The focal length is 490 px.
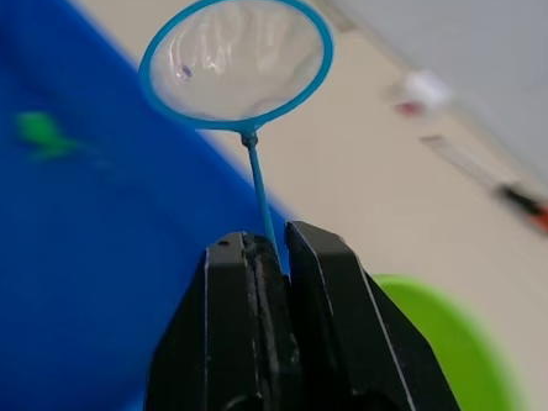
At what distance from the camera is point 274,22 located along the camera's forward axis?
0.617 ft

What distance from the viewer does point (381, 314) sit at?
0.218 feet

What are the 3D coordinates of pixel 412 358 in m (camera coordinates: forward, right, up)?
(0.062, 0.017, -0.019)

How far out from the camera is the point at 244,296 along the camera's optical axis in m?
0.066

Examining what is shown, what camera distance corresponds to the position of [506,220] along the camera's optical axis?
1.733ft

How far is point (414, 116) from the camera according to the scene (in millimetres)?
564

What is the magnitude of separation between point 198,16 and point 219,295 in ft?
0.497

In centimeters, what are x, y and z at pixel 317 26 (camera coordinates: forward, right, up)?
(18.5, 1.6, 6.7)

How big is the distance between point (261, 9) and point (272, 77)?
0.031 m

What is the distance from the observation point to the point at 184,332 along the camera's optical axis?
6.2 cm

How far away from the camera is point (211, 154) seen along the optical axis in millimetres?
266

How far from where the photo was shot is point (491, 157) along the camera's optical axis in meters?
0.572

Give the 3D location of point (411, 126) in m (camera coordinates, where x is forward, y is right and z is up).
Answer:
(0.552, 0.151, 0.087)

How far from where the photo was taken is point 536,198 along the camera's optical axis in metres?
0.543

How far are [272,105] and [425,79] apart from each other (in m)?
0.443

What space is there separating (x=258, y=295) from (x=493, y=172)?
1.795 ft
